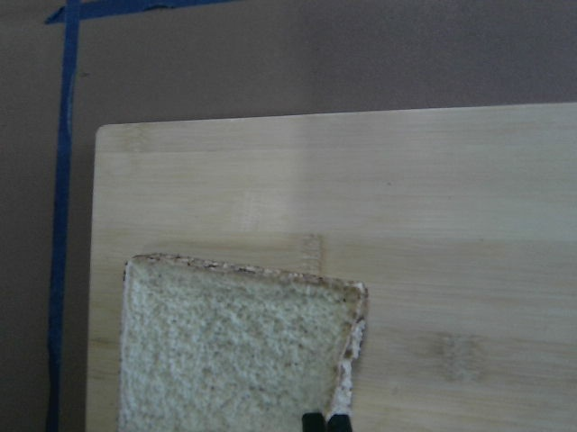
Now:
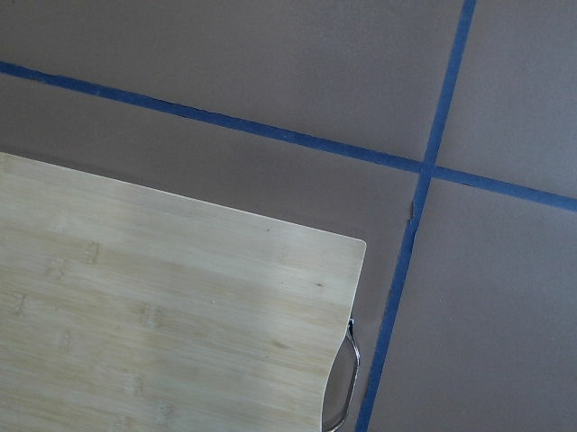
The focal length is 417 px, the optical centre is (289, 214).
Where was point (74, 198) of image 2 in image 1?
[261, 165]
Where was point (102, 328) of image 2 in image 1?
[365, 397]
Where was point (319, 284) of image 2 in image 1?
out of view
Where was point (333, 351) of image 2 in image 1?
out of view
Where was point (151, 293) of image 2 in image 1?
[447, 312]
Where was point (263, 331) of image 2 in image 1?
out of view
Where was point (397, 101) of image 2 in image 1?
out of view
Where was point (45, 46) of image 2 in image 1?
out of view
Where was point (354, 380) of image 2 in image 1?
out of view
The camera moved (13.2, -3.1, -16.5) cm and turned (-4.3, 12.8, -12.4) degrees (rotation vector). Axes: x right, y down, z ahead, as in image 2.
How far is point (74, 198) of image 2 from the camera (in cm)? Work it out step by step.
Match in image 1: (261, 165)
Lens distortion: small
With the camera's turn undone = (261, 165) rotated by (4.3, -12.8, 12.4) degrees = (180, 115)
Disparity in x = 180 − 74 = 106 px
Pixels from centre = 180 − 289 = -109 px
Depth = (focal length × move right − pixels from centre × move ahead) / disparity = (417 × 13.2 − (-109) × (-16.5)) / 106 = (5504.4 − 1798.5) / 106 = 3705.9 / 106 = 35.0 cm
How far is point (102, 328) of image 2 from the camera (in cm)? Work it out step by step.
Match in image 1: (365, 397)
Lens distortion: small
With the camera's turn undone = (365, 397) rotated by (4.3, -12.8, 12.4) degrees = (235, 362)
Disparity in x = 235 − 102 = 133 px
Pixels from centre = 235 − 289 = -54 px
Depth = (focal length × move right − pixels from centre × move ahead) / disparity = (417 × 13.2 − (-54) × (-16.5)) / 133 = (5504.4 − 891) / 133 = 4613.4 / 133 = 34.7 cm
